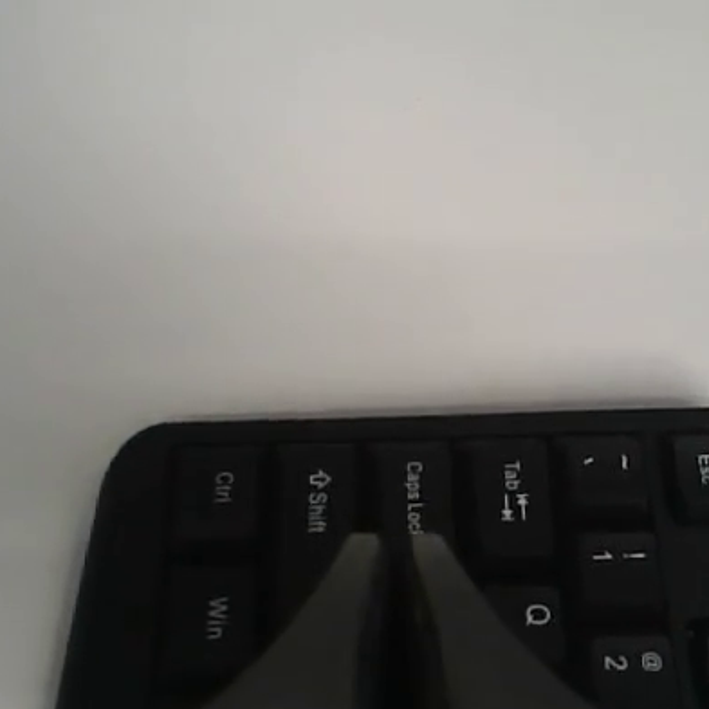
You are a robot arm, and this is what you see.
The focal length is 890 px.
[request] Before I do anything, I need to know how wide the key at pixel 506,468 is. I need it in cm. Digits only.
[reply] 1.5
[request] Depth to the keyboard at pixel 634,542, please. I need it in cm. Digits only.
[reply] 16.6
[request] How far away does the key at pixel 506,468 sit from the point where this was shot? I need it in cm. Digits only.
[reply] 17.3
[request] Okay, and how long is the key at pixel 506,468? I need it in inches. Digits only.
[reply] 0.9
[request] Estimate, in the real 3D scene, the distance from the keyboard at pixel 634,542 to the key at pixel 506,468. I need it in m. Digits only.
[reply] 0.027
